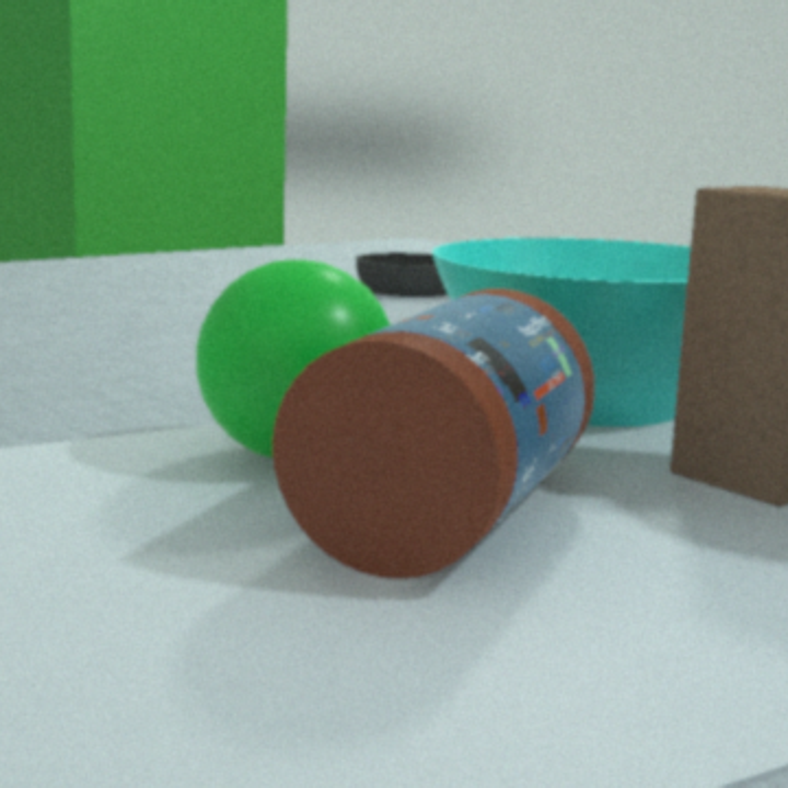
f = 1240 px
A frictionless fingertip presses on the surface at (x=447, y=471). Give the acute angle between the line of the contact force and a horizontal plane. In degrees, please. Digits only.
0
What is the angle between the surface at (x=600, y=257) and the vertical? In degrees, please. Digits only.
23
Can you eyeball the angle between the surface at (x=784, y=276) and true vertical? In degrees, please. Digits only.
0
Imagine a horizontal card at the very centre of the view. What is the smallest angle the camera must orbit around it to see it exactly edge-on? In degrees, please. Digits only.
14
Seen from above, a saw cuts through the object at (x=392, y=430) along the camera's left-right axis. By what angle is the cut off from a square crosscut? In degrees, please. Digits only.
21
